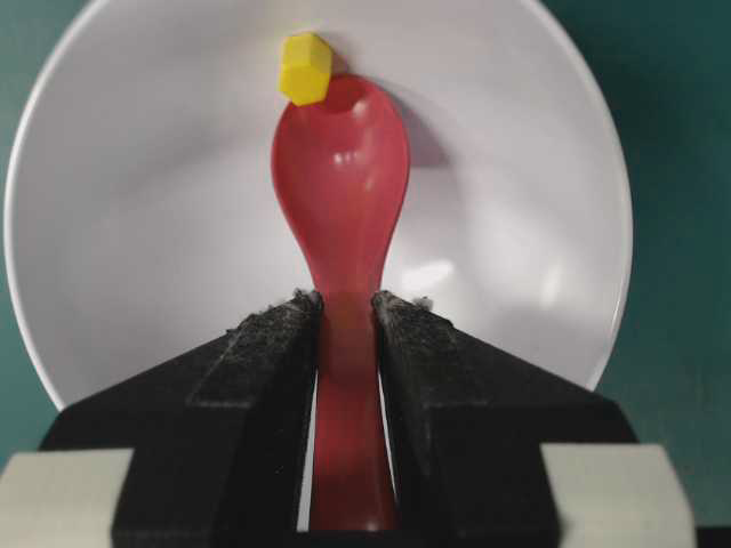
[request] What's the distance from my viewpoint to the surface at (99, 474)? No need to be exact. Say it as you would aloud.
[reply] three inches
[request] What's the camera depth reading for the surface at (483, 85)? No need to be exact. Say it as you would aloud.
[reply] nine inches
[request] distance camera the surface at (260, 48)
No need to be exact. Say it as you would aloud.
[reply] nine inches
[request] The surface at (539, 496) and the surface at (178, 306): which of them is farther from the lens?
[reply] the surface at (178, 306)
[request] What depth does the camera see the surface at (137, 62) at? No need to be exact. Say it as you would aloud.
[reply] eight inches
